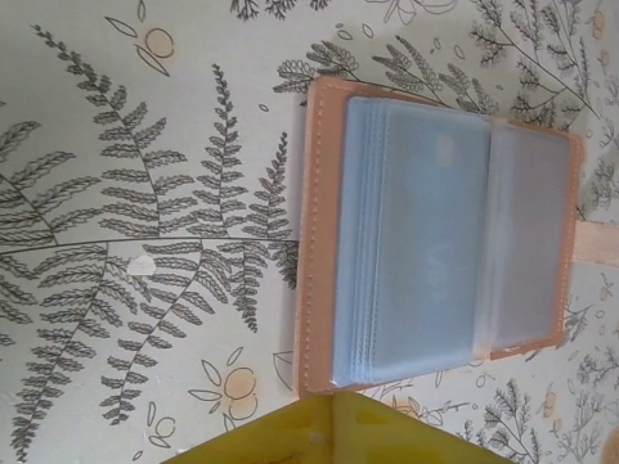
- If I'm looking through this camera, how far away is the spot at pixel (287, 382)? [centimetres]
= 16.5
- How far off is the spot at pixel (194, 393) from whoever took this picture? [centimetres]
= 14.6
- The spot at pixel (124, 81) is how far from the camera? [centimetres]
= 12.6
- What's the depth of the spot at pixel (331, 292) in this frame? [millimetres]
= 161
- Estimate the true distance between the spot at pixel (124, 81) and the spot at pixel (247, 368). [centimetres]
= 8.9
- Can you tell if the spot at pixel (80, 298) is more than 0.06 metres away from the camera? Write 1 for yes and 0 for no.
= 1
